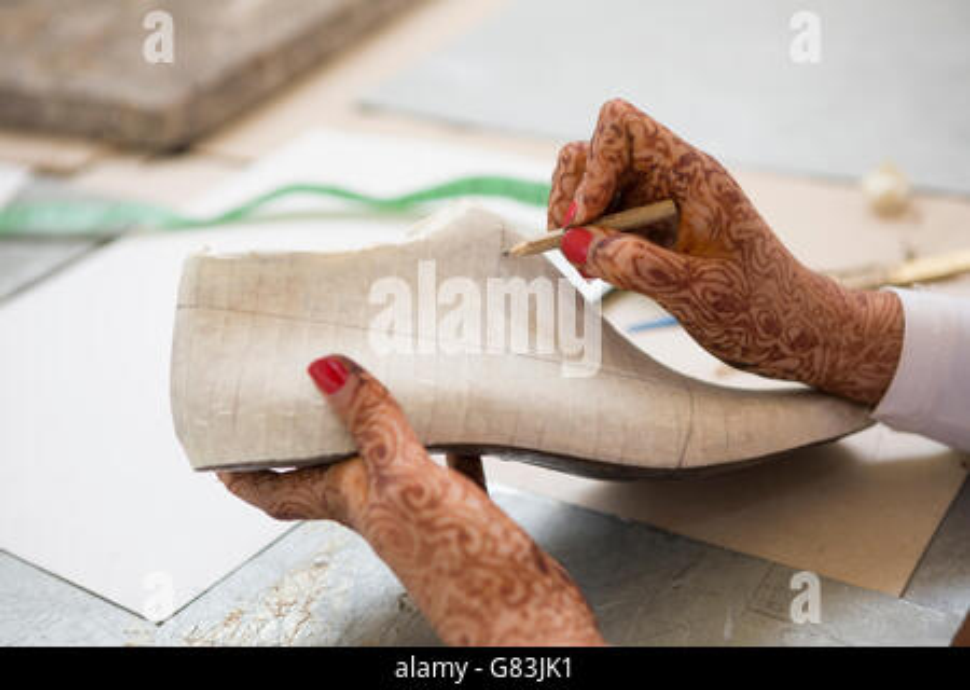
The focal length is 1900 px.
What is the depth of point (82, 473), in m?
0.841
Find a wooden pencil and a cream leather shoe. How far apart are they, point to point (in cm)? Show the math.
Wooden pencil: pixel (604, 223), depth ≈ 71.4 cm
Cream leather shoe: pixel (451, 361), depth ≈ 70.1 cm
Gap across the image ≈ 7.7 cm
Depth gap = 71.4 - 70.1 = 1.3 cm
Straight-line distance = sqrt(gap across the image^2 + depth gap^2) = sqrt(7.7^2 + 1.3^2) = 7.8 cm
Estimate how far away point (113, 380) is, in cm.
91.2
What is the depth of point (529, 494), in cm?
80.1
